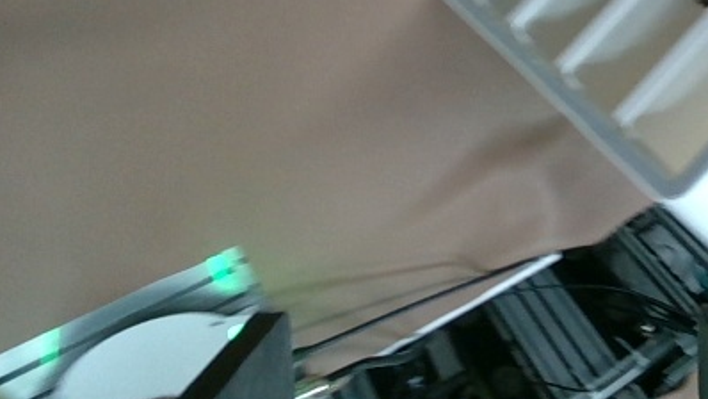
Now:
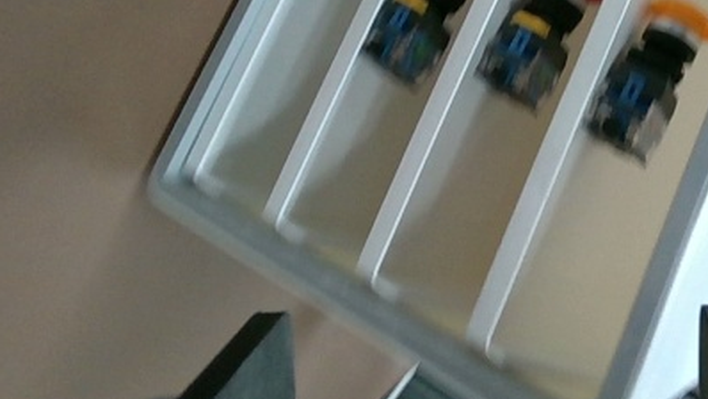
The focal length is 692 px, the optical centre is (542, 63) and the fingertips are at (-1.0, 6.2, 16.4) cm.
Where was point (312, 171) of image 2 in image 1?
[544, 9]
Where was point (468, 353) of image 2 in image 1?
[611, 123]
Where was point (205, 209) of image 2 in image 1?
[471, 8]
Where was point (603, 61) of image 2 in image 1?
out of view
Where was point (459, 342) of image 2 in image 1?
[607, 117]
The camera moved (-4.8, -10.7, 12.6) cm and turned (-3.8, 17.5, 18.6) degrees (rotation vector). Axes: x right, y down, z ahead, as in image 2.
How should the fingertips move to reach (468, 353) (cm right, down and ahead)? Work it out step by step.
Match in image 1: (611, 123)
Lens distortion: small
Without the rotation = (611, 123) rotated by (3.8, -17.5, -18.6) degrees = (410, 87)
Parallax in y = 87 - 353 = -266 px
Pixels from centre = 87 - 63 = 24 px
Depth = (focal length * move down - pixels from centre * move ahead) / parallax = (692 * (-10.7) - 24 * 12.6) / (-266) = (-7404.4 - 302.4) / (-266) = -7706.8 / (-266) = 29.0 cm
Right of the camera = (x - centre x) * depth / focal length = (468 - 542) * 29.0 / 692 = -3.1 cm
Down from the camera = (y - centre y) * depth / focal length = (353 - 63) * 29.0 / 692 = 12.2 cm
From the fingertips = (right, down, depth) - fingertips = (-3.1, 12.2, 29.0) - (-1.0, 6.2, 16.4) = (-2.1, 6.0, 12.6) cm
Between the fingers? no
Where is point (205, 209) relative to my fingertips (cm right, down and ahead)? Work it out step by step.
Match in image 1: (471, 8)
Lens distortion: small
Without the rotation = (471, 8) rotated by (3.8, -17.5, -18.6) degrees = (222, 20)
Parallax in y = 20 - 209 = -189 px
Pixels from centre = 20 - 63 = -43 px
Depth = (focal length * move down - pixels from centre * move ahead) / parallax = (692 * (-10.7) - (-43) * 12.6) / (-189) = (-7404.4 - (-541.8)) / (-189) = -6862.6 / (-189) = 36.3 cm
Right of the camera ≈ -17.9 cm
Down from the camera ≈ 7.7 cm
From the fingertips = (right, down, depth) - fingertips = (-17.9, 7.7, 36.3) - (-1.0, 6.2, 16.4) = (-16.9, 1.5, 19.9) cm
Between the fingers? no
